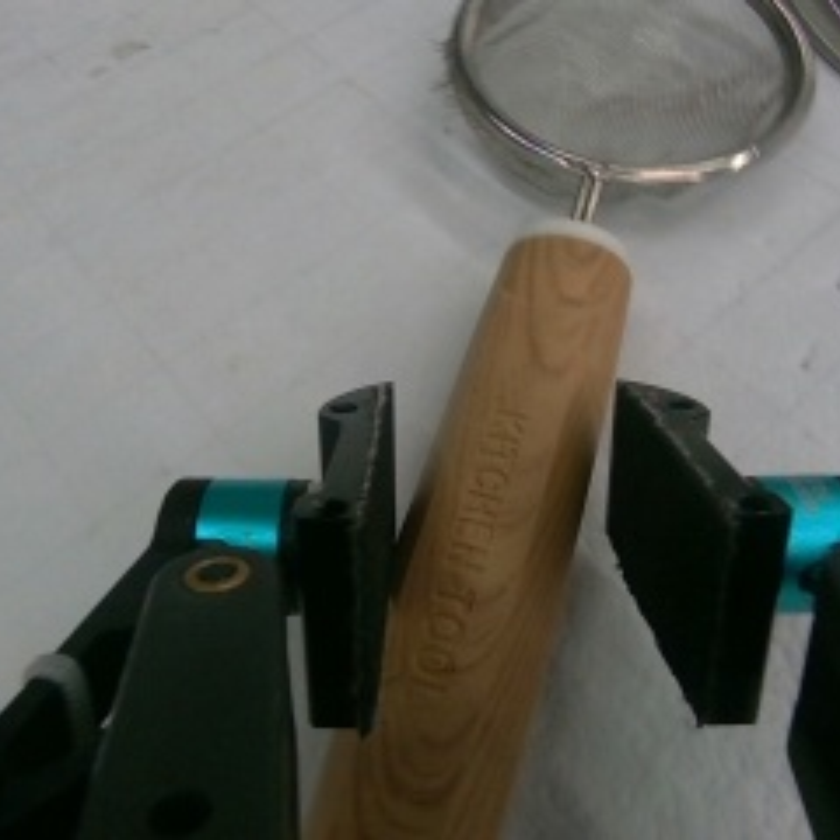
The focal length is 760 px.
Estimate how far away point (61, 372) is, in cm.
13.6
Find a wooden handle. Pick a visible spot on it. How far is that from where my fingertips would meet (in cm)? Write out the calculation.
Where the fingertips would meet: at (485, 478), depth ≈ 11.2 cm
Wooden handle: at (418, 782), depth ≈ 7.5 cm
Forward = object depth − fingertip depth = 7.5 − 11.2 = -3.7 cm
Right of the fingertips ≈ -1.0 cm
Down from the fingertips ≈ 2.7 cm
Total distance = √(forward² + right² + down²) = √((-3.7)² + (-1.0)² + 2.7²) = 4.7 cm
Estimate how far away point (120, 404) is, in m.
0.131
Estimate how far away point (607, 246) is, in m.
0.106
